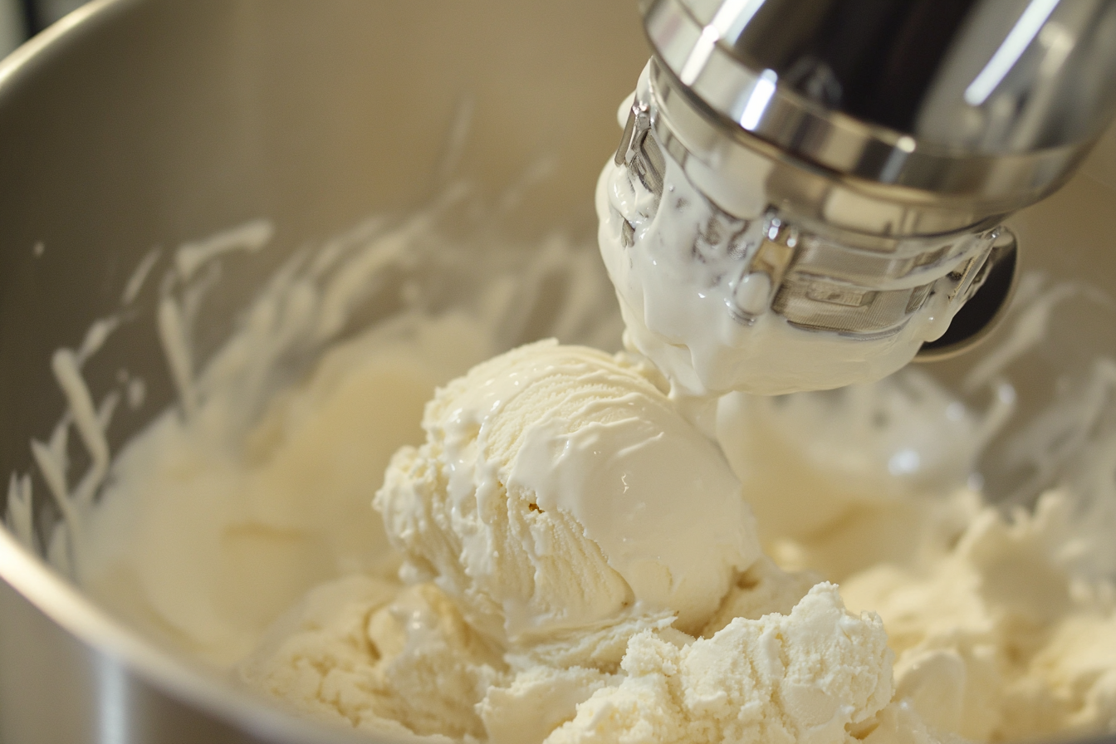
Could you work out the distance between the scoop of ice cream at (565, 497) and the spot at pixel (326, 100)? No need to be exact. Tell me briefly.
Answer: The distance is about 135mm.
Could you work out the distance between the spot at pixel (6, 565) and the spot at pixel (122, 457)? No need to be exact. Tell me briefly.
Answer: The distance is about 123mm.
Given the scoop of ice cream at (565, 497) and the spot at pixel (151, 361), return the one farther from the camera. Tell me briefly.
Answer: The spot at pixel (151, 361) is the more distant one.
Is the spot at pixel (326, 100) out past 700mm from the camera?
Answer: no
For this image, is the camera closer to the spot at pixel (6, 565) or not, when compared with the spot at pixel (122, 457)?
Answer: yes
